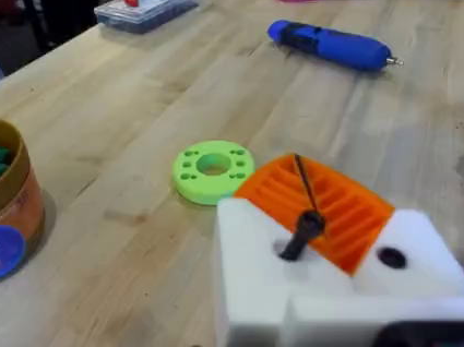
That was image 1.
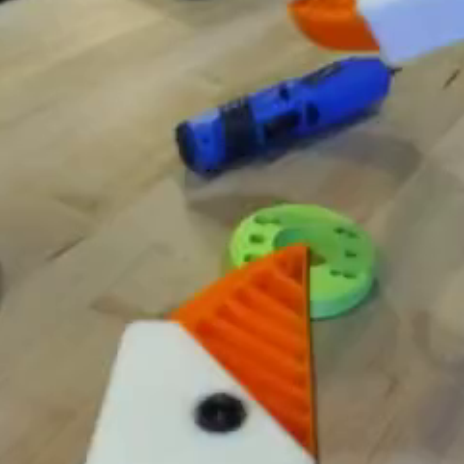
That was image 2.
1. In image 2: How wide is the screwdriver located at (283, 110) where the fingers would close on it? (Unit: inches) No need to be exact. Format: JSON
{"estimate_in": 2}
